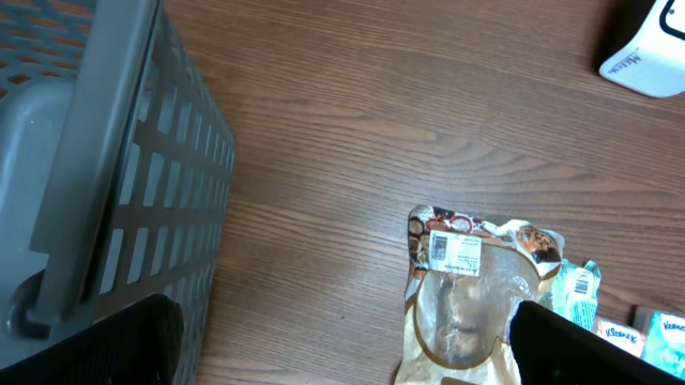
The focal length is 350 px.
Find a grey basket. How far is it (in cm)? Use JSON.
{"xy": [118, 139], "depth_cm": 10.2}
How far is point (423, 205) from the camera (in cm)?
37.6
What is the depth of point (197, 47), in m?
0.391
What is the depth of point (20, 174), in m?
0.336
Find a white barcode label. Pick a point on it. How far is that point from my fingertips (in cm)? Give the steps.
Where the fingertips would meet: at (340, 316), depth ≈ 9.5 cm
White barcode label: at (455, 247), depth ≈ 34.2 cm
Forward = object depth − fingertip depth = 34.2 − 9.5 = 24.7 cm
Right of the fingertips ≈ 11.1 cm
Down from the fingertips ≈ 1.9 cm
Distance = √(forward² + right² + down²) = √(24.7² + 11.1² + 1.9²) = 27.1 cm
